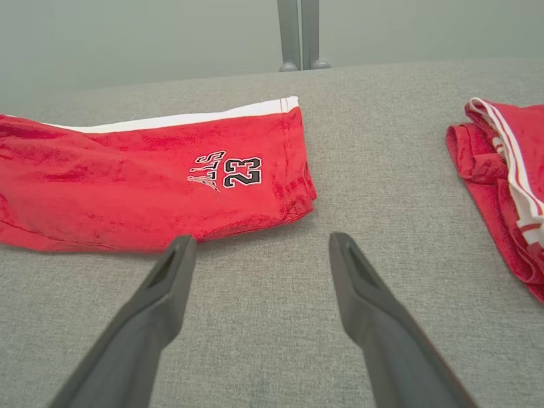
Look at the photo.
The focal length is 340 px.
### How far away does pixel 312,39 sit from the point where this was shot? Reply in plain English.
Its depth is about 66.7cm.

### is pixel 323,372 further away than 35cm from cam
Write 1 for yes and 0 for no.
0

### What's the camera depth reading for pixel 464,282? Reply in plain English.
Maybe 21.1cm.

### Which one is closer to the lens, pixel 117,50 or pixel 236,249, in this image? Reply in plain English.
pixel 236,249

